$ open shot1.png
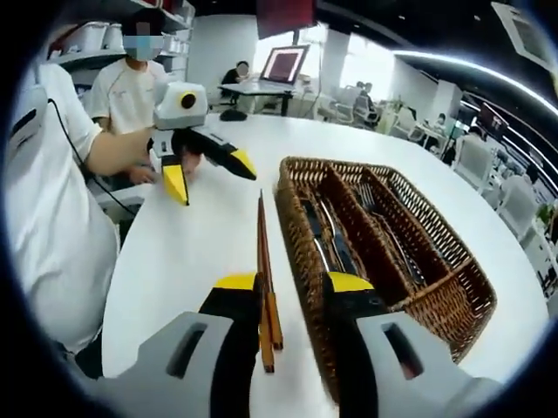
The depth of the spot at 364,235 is 0.224 m.
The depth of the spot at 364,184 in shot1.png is 0.336 m.
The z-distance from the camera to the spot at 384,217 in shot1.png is 0.284 m.
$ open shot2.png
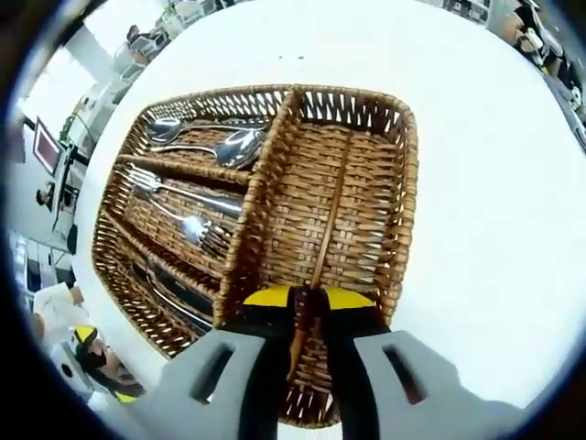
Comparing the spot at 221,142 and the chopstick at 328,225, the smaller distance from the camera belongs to the chopstick at 328,225.
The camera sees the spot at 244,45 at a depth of 0.266 m.
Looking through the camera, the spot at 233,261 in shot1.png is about 0.193 m away.
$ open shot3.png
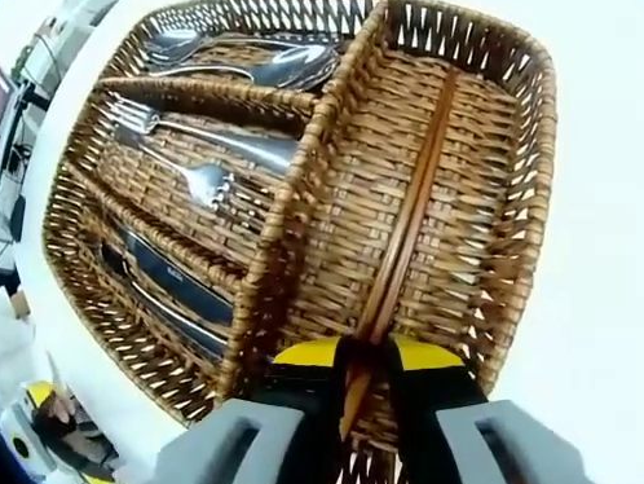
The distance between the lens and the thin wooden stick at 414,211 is 0.122 m.
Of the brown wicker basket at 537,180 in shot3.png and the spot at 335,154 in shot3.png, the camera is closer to the brown wicker basket at 537,180 in shot3.png.
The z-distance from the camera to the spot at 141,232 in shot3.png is 0.151 m.
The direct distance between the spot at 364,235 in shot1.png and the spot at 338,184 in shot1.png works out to 0.097 m.
